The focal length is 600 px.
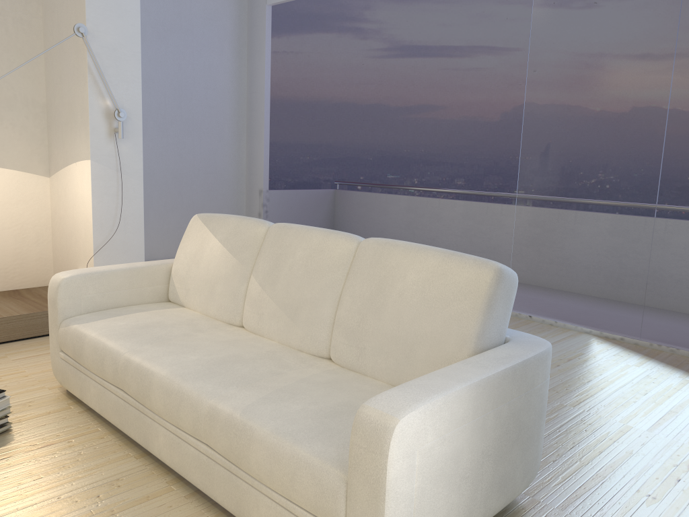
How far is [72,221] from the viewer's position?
4024mm

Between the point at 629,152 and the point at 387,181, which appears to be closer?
the point at 629,152

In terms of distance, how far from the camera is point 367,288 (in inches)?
87.2

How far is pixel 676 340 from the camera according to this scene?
3850 mm

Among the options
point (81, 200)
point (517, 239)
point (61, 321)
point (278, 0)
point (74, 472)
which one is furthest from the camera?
point (278, 0)

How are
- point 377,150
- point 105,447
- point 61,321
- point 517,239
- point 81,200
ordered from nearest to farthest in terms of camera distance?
point 105,447 → point 61,321 → point 81,200 → point 517,239 → point 377,150

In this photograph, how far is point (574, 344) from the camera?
13.0ft

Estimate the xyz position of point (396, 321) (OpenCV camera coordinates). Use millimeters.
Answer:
(182, 220, 2085)

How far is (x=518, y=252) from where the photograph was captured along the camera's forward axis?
4579mm

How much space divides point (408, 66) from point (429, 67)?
334mm

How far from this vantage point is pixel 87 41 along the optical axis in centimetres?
355

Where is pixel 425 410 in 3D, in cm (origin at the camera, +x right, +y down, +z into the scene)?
(20, 37, 146)

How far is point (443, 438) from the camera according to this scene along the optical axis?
154 centimetres

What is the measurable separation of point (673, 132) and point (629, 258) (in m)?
0.85

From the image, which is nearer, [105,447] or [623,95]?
[105,447]

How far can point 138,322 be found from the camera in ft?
8.88

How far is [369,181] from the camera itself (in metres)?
9.93

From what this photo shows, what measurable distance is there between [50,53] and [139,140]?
2.89 feet

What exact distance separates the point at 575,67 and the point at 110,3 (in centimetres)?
310

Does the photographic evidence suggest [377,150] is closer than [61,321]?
No

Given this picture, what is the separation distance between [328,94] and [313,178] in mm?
1380

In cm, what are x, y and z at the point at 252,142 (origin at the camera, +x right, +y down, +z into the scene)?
(-104, -131, 673)

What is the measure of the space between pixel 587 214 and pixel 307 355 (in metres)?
2.68
